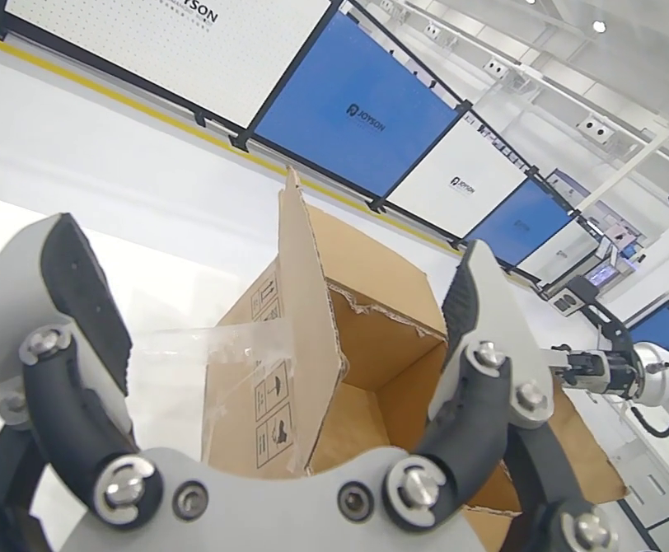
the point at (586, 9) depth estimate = 716 cm
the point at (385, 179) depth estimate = 333 cm
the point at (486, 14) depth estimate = 777 cm
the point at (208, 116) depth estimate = 229 cm
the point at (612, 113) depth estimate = 748 cm
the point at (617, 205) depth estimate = 745 cm
